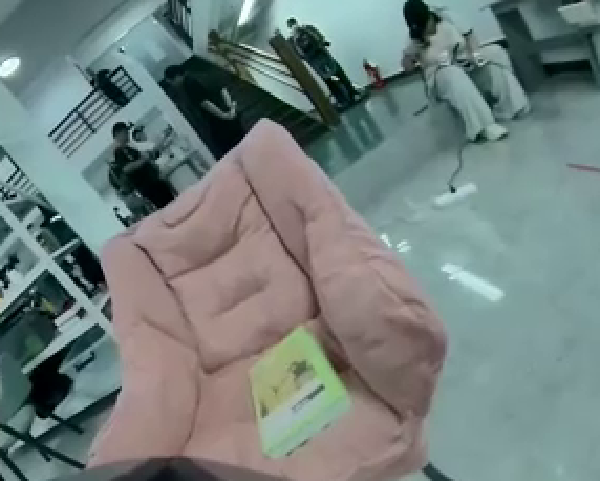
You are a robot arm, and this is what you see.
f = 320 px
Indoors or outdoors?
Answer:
Indoors
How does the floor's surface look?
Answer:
Smooth and shiny
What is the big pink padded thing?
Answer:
It is a cushioned chair.
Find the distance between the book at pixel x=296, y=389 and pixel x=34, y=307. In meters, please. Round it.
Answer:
1.9
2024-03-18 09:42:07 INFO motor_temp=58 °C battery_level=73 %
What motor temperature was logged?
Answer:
The logged motor temperature was 58 °C.
